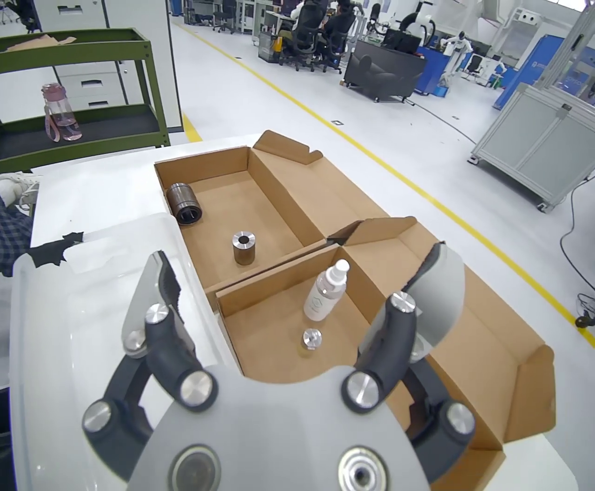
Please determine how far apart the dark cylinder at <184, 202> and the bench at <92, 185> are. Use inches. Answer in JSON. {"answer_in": 10.3}
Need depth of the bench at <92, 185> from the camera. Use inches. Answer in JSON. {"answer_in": 19.1}
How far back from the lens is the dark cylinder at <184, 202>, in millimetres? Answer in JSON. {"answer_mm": 412}
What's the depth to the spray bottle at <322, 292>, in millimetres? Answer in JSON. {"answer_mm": 290}
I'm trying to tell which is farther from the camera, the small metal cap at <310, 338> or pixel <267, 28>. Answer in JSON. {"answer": "pixel <267, 28>"}
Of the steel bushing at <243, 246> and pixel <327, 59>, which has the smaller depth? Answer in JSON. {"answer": "steel bushing at <243, 246>"}
